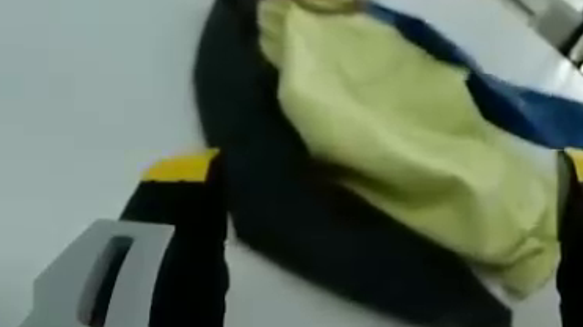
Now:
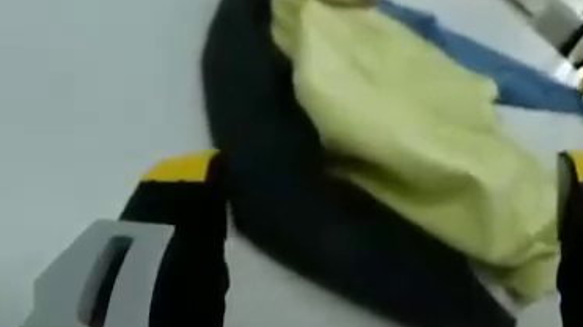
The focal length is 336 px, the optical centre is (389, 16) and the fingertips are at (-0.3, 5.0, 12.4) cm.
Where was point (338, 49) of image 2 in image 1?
[323, 56]
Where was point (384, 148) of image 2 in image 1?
[370, 153]
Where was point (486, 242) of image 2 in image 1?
[477, 242]
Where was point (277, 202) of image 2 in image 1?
[269, 204]
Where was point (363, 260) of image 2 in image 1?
[355, 259]
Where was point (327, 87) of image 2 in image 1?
[313, 94]
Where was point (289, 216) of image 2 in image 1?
[281, 217]
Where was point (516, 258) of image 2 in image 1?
[508, 256]
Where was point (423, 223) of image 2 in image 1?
[414, 224]
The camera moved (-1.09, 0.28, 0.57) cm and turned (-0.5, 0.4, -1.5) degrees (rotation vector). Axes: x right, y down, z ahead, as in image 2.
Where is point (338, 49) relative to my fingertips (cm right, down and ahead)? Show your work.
Same point in image 1: (323, 56)
Lens distortion: too large to triangulate
Estimated depth ≈ 26.4 cm
Right of the camera = (x - centre x) × depth / focal length = (338 - 389) × 26.4 / 336 = -4.0 cm
Down from the camera = (y - centre y) × depth / focal length = (49 - 16) × 26.4 / 336 = 2.6 cm
Offset = (right, down, depth) - fingertips = (-4.0, 2.6, 26.4) - (-0.3, 5.0, 12.4) = (-3.7, -2.4, 14.0) cm
If I closed now, would that point be between the fingertips? no
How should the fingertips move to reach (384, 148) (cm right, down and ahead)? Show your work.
Same point in image 1: (370, 153)
Lens distortion: small
Without the rotation = (370, 153) rotated by (0.5, -0.4, 1.5) degrees = (364, 149)
Disparity in x = 364 - 384 = -20 px
Pixels from centre = 364 - 389 = -25 px
Depth = (focal length × move right - pixels from centre × move ahead) / disparity = (336 × (-1.09) - (-25) × 0.57) / (-20) = (-366.24 - (-14.25)) / (-20) = -351.99 / (-20) = 17.6 cm
Right of the camera ≈ -0.3 cm
Down from the camera ≈ 7.3 cm
Offset = (right, down, depth) - fingertips = (-0.3, 7.3, 17.6) - (-0.3, 5.0, 12.4) = (0.0, 2.3, 5.2) cm
If I closed now, would that point be between the fingertips? no
